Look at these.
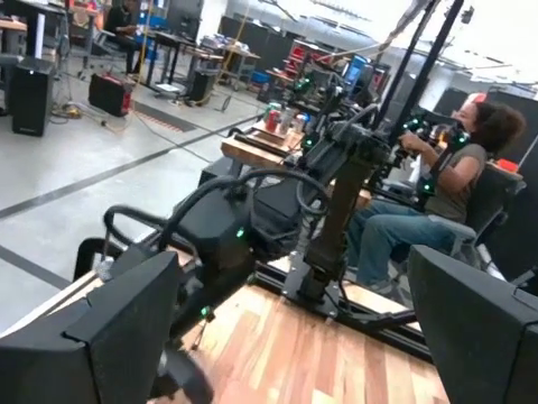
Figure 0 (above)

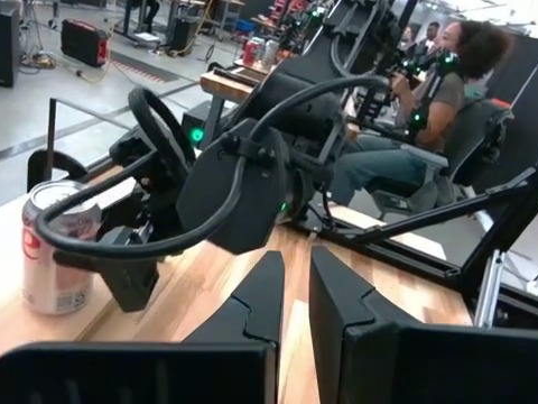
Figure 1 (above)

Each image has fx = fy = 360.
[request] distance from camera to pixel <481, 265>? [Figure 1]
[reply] About 0.69m.
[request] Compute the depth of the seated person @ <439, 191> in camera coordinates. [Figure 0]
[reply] About 1.92m.
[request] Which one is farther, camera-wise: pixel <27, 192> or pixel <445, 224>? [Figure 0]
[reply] Pixel <27, 192>.
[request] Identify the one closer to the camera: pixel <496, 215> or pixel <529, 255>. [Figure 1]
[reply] Pixel <496, 215>.
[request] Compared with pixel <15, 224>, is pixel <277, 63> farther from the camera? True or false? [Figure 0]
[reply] True.
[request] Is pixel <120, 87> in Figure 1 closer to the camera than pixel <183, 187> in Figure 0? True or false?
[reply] False.
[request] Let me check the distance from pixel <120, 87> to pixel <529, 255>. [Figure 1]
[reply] About 4.17m.
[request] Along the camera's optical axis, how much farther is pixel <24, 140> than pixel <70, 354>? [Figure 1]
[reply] About 2.33m.
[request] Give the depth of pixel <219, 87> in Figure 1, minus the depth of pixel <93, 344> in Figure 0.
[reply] 1.65m.
